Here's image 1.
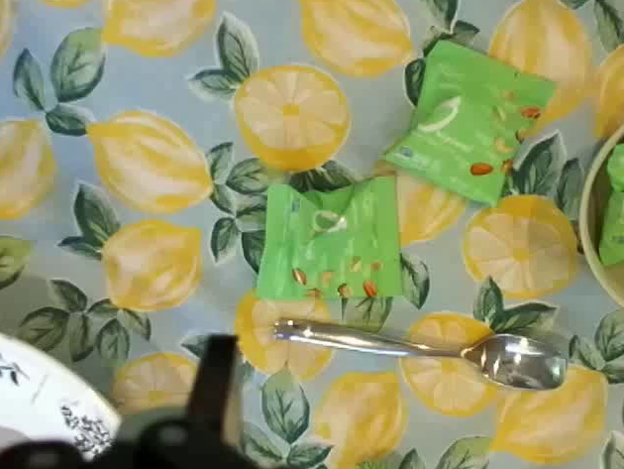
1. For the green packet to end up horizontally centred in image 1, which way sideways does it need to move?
Left
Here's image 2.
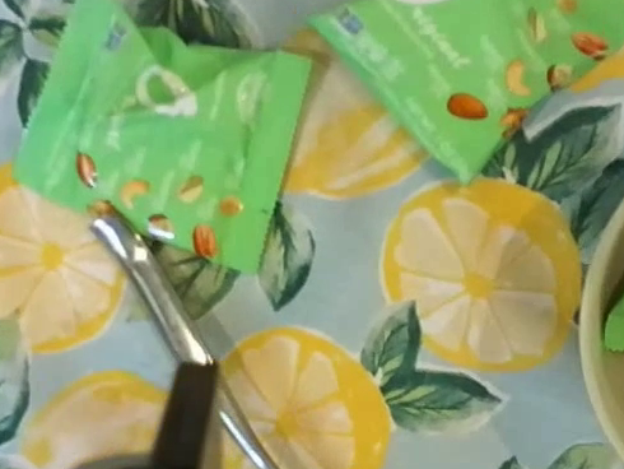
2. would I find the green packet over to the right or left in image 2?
Left
